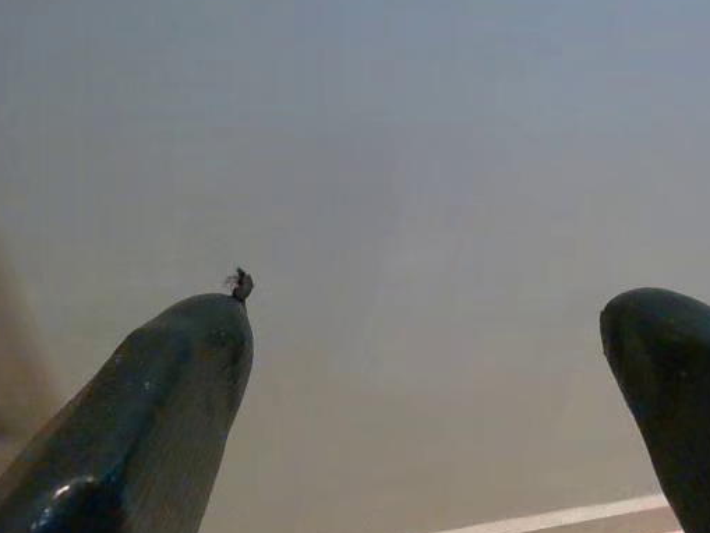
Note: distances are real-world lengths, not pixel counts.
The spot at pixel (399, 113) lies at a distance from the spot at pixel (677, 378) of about 12 in.
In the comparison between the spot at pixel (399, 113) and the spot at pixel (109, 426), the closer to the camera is the spot at pixel (109, 426).
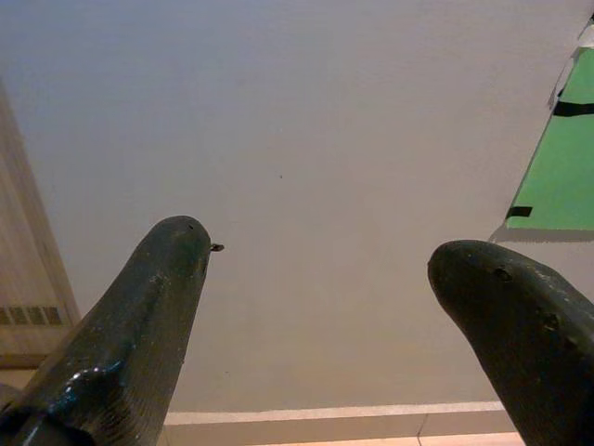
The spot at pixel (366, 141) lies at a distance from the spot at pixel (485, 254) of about 16 in.
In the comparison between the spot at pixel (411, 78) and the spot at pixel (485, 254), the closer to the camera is the spot at pixel (485, 254).
